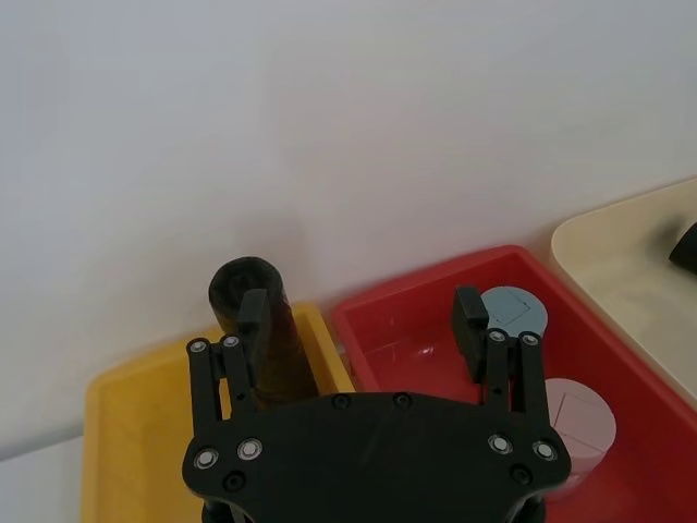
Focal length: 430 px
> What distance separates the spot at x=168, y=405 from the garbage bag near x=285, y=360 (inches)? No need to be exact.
Around 6 in
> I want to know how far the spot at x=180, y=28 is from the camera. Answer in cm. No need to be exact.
Around 20 cm
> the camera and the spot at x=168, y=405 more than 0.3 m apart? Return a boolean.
True
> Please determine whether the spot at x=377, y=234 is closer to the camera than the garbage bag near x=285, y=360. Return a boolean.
False
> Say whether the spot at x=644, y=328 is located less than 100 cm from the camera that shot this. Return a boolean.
True
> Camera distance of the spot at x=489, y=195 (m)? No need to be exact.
Around 0.34 m
